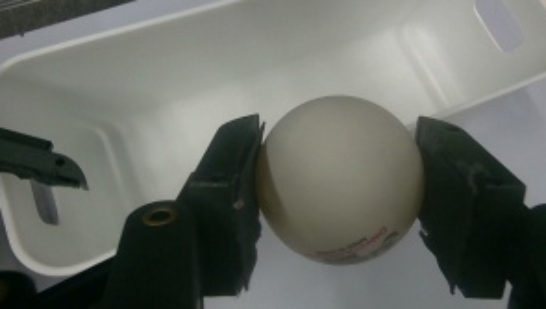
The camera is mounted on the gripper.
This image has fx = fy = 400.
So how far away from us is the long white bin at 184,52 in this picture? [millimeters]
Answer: 222
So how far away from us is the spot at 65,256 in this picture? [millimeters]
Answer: 179
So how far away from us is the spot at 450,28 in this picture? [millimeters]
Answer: 272
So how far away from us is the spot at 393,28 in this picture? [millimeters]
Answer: 296
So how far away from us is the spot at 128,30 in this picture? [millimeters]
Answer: 188
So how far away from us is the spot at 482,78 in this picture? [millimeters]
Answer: 262
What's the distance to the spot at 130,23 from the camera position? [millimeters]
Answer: 298
